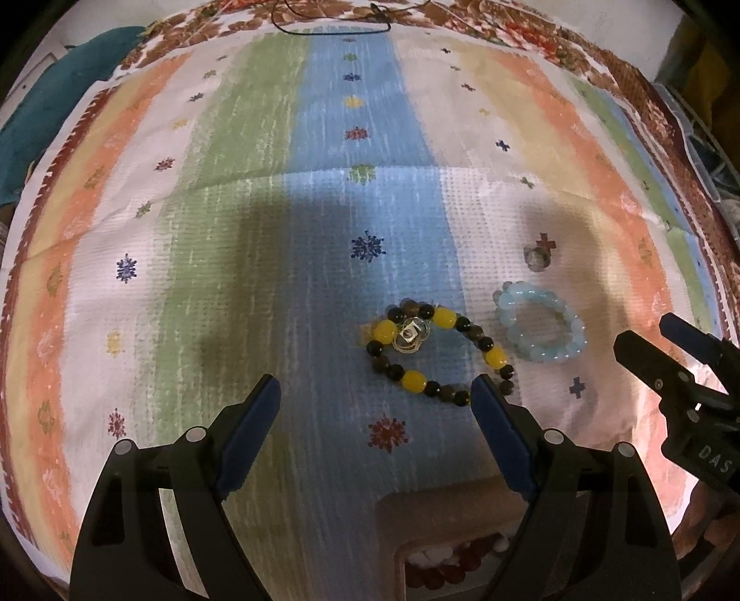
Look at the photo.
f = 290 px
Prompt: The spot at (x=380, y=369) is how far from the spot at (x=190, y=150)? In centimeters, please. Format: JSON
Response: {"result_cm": 25.5}

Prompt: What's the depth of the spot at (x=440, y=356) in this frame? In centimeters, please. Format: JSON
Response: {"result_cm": 16.5}

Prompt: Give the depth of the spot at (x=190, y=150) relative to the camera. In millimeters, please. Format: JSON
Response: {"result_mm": 196}

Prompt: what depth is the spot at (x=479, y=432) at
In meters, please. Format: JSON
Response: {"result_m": 0.152}

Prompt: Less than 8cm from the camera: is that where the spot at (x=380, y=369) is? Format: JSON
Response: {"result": false}

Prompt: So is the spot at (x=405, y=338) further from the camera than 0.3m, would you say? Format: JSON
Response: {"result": false}

